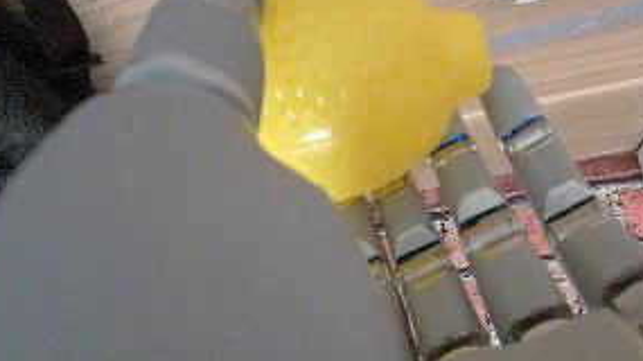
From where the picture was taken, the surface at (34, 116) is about 0.24 meters away.
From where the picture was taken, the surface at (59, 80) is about 0.31 meters away.
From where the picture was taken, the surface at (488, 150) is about 0.49 meters away.
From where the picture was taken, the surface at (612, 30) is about 0.33 meters away.
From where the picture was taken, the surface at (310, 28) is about 0.12 meters away.
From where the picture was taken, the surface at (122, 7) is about 0.29 meters away.
